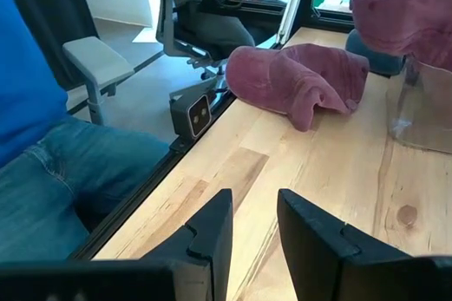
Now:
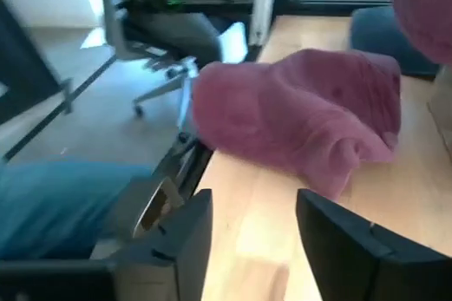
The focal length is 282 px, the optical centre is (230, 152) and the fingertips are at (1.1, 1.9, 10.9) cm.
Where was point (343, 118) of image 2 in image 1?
[316, 77]
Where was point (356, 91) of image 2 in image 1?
[336, 74]
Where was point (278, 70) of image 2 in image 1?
[285, 51]
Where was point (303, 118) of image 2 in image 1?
[292, 75]
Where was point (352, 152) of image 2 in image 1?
[318, 96]
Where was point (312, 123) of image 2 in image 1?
[297, 77]
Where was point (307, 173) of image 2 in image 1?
[290, 112]
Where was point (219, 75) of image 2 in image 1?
[246, 52]
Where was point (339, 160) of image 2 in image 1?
[309, 99]
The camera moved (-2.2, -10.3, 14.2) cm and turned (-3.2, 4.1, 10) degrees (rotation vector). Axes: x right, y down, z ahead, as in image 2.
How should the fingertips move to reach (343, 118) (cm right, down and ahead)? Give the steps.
Same point in image 1: (316, 77)
Lens distortion: small
Without the rotation = (316, 77) rotated by (3.2, -4.1, -10) degrees = (280, 49)
Shift in y = 49 - 118 = -69 px
Pixels from centre = 49 - 152 = -103 px
Depth = (focal length · move down - pixels from centre · move ahead) / shift = (282 · (-10.3) - (-103) · 14.2) / (-69) = (-2904.6 - (-1462.6)) / (-69) = -1442 / (-69) = 20.9 cm
Right of the camera = (x - centre x) · depth / focal length = (343 - 230) · 20.9 / 282 = 8.4 cm
Down from the camera = (y - centre y) · depth / focal length = (118 - 152) · 20.9 / 282 = -2.5 cm
From the fingertips = (right, down, depth) - fingertips = (8.4, -2.5, 20.9) - (1.1, 1.9, 10.9) = (7.3, -4.4, 10.0) cm
Between the fingers? no
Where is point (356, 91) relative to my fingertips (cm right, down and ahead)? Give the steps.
Same point in image 1: (336, 74)
Lens distortion: small
Without the rotation = (336, 74) rotated by (3.2, -4.1, -10) degrees = (299, 43)
Shift in x = 299 - 356 = -57 px
Pixels from centre = 299 - 230 = 69 px
Depth = (focal length · move right - pixels from centre · move ahead) / shift = (282 · (-2.2) - 69 · 14.2) / (-57) = (-620.4 - 979.8) / (-57) = -1600.2 / (-57) = 28.1 cm
Right of the camera = (x - centre x) · depth / focal length = (356 - 230) · 28.1 / 282 = 12.6 cm
Down from the camera = (y - centre y) · depth / focal length = (91 - 152) · 28.1 / 282 = -6.1 cm
From the fingertips = (right, down, depth) - fingertips = (12.6, -6.1, 28.1) - (1.1, 1.9, 10.9) = (11.5, -8.0, 17.2) cm
Between the fingers? no
